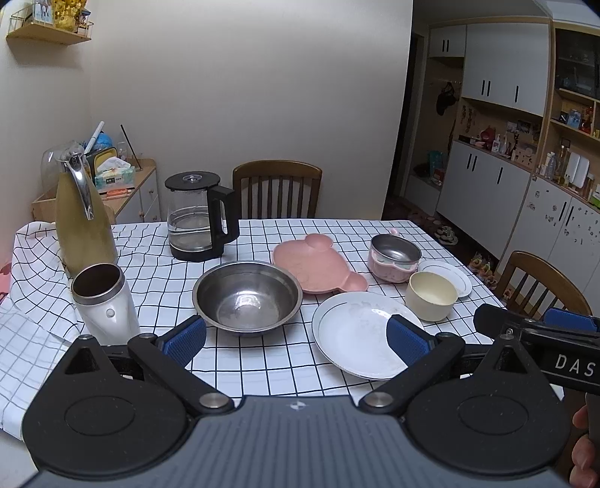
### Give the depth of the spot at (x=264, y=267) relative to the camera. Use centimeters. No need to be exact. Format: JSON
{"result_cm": 55}

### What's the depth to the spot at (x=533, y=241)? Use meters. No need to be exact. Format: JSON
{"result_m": 1.56}

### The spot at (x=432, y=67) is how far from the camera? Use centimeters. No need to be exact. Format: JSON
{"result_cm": 244}

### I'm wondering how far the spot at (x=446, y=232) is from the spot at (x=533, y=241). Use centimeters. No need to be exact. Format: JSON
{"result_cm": 96}

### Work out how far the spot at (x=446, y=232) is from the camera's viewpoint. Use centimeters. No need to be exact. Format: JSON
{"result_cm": 246}

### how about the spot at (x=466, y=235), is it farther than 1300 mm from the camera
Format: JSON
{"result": true}

